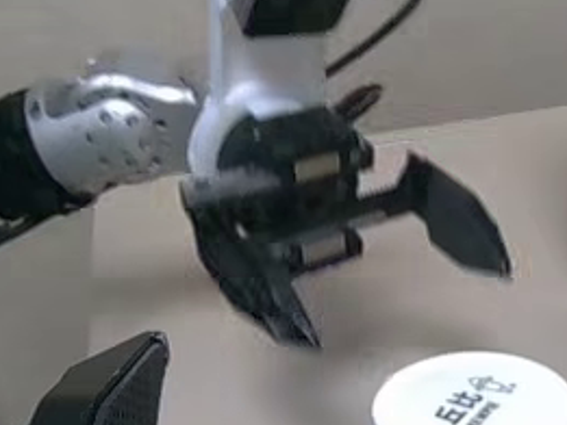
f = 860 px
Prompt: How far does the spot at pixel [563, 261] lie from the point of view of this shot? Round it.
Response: About 49 centimeters

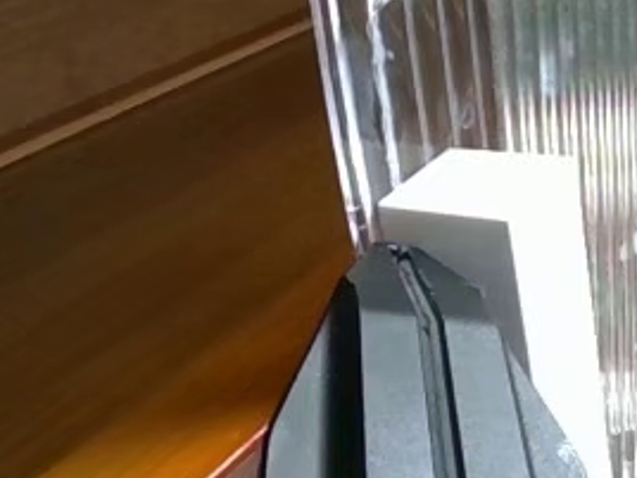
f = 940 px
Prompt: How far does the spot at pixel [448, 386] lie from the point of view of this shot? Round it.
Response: About 8 centimeters

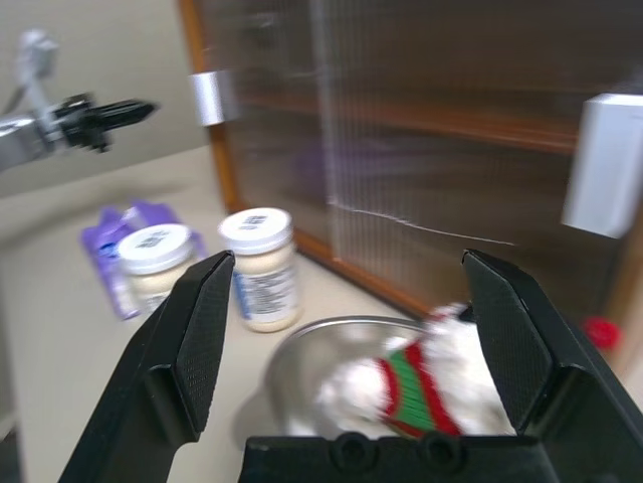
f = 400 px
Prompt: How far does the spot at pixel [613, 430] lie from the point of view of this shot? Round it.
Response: About 6 centimeters

